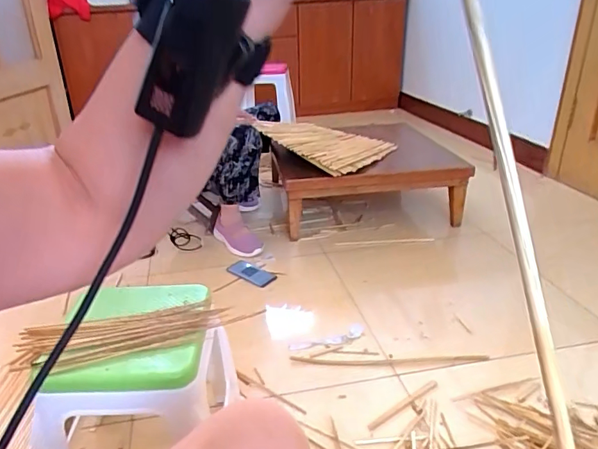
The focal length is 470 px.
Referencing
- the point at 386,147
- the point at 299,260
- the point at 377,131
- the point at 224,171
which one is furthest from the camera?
the point at 377,131

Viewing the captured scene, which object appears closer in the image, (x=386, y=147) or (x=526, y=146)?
(x=386, y=147)

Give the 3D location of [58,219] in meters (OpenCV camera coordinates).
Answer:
(-0.134, -0.003, 0.256)

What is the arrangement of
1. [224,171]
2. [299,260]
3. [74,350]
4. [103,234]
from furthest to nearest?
[299,260] > [224,171] > [74,350] > [103,234]

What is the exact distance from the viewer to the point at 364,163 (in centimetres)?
176.4

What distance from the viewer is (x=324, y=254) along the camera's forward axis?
1.700 m

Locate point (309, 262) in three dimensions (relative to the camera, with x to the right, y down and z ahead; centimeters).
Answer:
(3.8, 13.5, 170.9)

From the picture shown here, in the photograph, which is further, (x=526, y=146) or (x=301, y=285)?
(x=526, y=146)

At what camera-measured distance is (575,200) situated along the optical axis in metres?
1.863

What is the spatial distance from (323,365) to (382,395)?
160 mm

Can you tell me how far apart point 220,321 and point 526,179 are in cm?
186.3

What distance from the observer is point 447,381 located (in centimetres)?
109.2

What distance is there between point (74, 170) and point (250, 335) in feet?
3.601

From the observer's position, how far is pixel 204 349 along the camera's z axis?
738 mm

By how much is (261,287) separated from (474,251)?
29.84 inches

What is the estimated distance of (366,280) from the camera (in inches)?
64.29

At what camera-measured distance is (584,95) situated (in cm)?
198.7

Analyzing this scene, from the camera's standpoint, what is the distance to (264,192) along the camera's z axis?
242.4cm

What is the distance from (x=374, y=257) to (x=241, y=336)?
57.8cm

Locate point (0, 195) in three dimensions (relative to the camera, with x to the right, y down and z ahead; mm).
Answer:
(-155, -15, 238)

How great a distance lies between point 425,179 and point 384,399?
3.004 ft

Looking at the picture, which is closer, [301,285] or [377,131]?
[301,285]

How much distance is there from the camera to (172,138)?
0.227 metres
